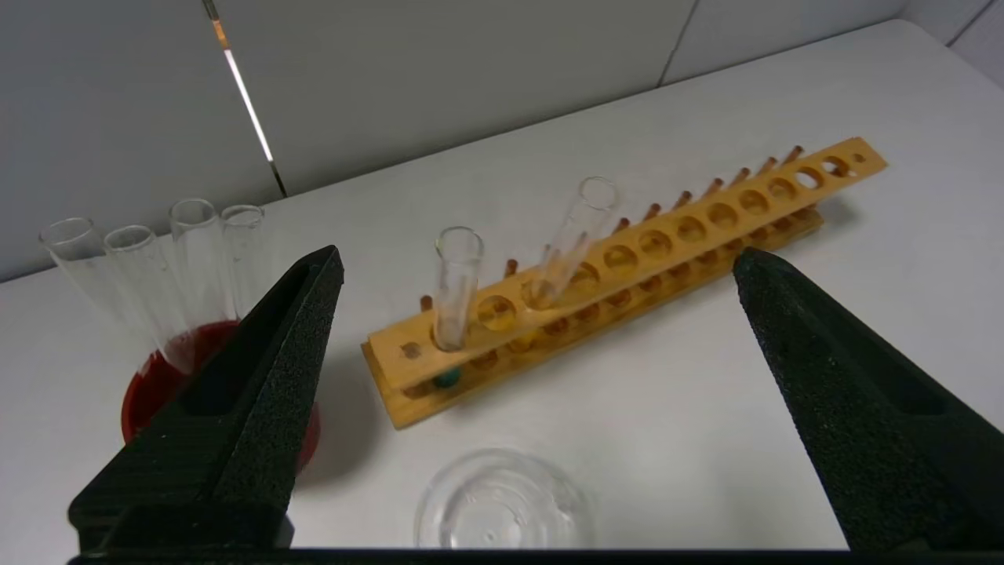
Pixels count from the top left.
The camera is 35.0 cm above the table.
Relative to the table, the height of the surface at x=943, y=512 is 28.5 cm.
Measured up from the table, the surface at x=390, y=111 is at 5.0 cm.
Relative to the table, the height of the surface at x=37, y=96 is 13.0 cm.
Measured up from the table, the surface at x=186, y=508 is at 27.9 cm.
